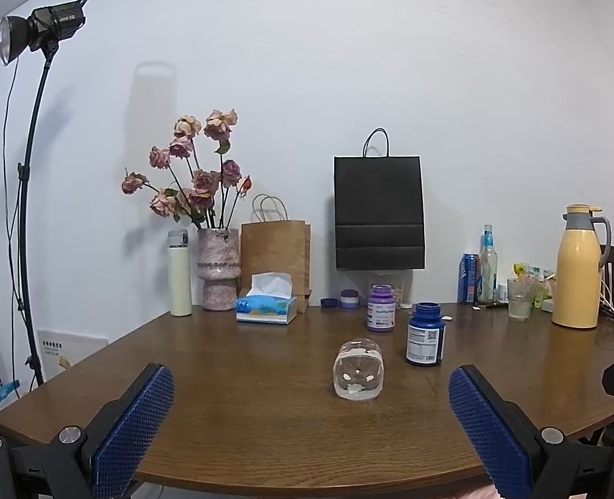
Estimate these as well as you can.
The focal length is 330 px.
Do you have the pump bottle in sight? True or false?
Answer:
False
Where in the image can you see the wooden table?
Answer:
<233, 430>
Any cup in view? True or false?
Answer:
True
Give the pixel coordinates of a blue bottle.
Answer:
<426, 334>
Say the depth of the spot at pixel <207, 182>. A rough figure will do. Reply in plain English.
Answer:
Measured from the camera, the spot at pixel <207, 182> is 80 cm away.
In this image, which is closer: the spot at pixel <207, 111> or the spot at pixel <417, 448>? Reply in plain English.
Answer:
Between the spot at pixel <207, 111> and the spot at pixel <417, 448>, the one that comes first in depth is the spot at pixel <417, 448>.
